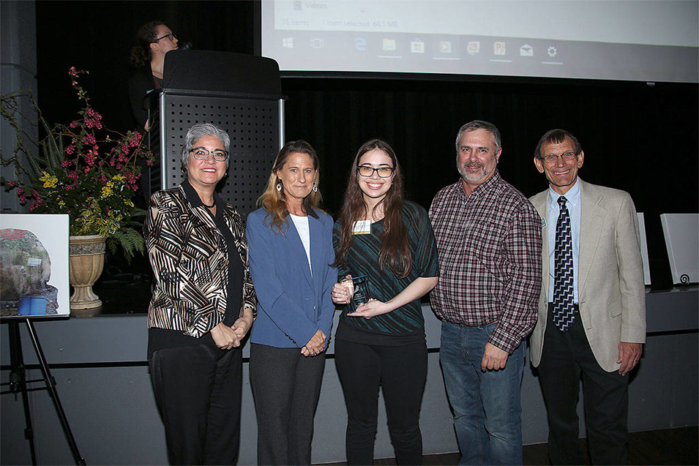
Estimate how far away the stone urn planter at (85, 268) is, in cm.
212.5
